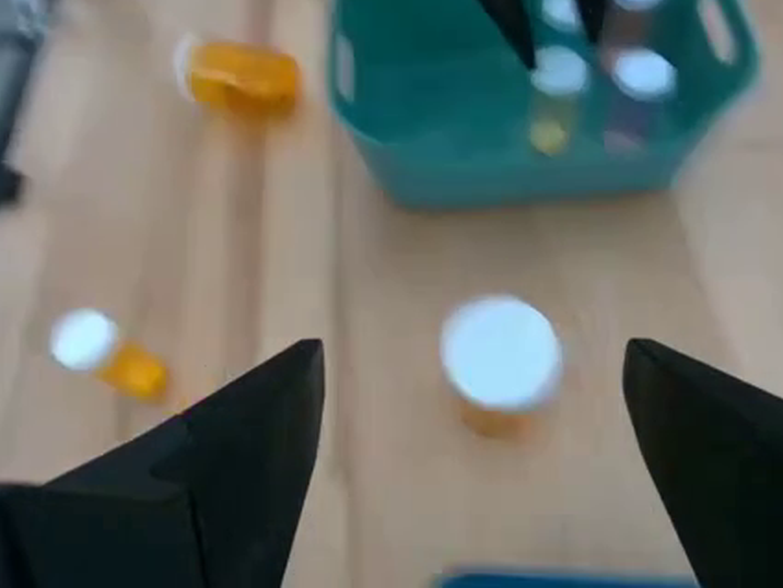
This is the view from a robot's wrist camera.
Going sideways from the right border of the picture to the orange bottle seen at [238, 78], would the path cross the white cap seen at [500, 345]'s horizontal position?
yes

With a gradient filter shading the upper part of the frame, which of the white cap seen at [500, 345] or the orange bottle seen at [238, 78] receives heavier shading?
the orange bottle

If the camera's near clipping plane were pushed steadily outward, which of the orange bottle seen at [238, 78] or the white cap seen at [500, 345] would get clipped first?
the white cap

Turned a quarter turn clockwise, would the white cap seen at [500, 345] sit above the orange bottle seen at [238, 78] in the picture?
no

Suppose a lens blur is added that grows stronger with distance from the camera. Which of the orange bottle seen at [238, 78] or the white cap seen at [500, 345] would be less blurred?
the white cap

